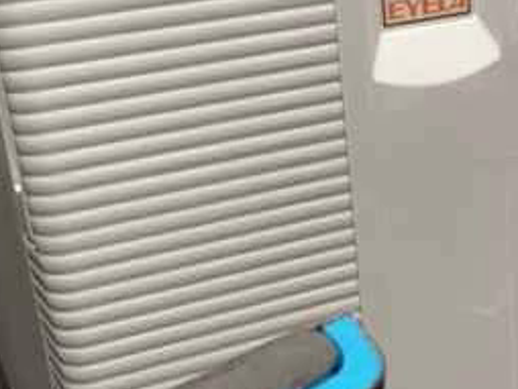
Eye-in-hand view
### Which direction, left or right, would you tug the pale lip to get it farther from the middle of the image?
right

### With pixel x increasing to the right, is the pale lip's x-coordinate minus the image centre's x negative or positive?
positive

